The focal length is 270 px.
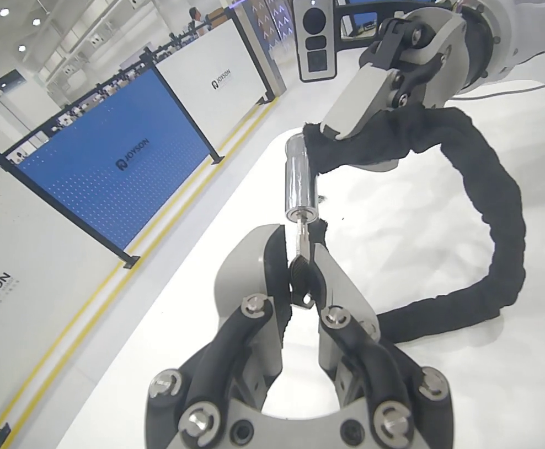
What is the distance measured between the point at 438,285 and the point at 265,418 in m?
0.261

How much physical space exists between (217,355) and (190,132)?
3.123 meters

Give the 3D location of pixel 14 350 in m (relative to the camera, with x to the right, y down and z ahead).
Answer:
(-1.807, 0.867, 1.796)

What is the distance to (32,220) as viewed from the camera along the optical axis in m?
1.896

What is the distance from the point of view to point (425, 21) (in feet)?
0.483

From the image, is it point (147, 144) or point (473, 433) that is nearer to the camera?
point (473, 433)

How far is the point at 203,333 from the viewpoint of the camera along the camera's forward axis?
36.5 centimetres

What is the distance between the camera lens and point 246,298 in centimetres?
9.3

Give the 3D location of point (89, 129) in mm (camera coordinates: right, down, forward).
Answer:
(-1440, -744, 2194)

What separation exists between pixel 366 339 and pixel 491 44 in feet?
0.745

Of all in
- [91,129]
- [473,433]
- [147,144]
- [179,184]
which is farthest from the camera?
[179,184]

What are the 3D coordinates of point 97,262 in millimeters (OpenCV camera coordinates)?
(-1448, 316, 2253)

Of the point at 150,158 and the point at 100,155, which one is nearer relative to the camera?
the point at 100,155

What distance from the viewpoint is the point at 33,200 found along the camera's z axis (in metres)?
1.904

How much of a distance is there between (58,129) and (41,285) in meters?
1.144

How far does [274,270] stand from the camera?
0.111 meters

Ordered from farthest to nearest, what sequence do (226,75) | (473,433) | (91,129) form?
(226,75) > (91,129) > (473,433)

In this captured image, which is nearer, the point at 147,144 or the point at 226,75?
the point at 147,144

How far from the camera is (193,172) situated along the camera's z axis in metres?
3.130

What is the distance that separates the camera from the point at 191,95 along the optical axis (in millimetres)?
2900

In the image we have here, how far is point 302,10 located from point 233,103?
3.444 m

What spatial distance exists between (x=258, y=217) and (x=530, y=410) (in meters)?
0.438

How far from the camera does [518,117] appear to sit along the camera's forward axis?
1.170 feet
